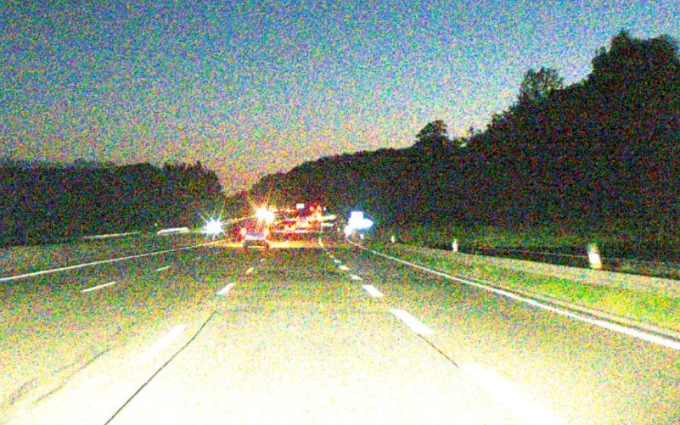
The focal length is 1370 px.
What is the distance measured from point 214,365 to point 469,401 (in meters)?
4.30

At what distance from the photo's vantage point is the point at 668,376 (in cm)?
1565

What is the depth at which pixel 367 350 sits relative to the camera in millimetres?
18400

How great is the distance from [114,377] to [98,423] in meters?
3.80

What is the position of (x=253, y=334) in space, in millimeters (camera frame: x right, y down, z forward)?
(-1332, 1796, 21017)

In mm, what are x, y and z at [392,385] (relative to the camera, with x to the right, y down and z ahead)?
(549, 1724, 14298)

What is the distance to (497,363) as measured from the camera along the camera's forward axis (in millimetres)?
16991

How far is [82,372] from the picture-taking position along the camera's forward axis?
15.2 metres

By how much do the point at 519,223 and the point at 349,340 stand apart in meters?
52.5

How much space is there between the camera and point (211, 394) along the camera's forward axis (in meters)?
13.4

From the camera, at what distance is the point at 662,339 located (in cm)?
2093

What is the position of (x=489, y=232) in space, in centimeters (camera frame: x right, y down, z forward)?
(790, 105, 7277)

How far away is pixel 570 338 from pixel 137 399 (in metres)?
10.0

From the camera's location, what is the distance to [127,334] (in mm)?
21063

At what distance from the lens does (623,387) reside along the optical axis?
14409mm

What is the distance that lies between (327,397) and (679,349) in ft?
25.4

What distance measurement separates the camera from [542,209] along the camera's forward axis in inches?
2849

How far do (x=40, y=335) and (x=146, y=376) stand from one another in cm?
624
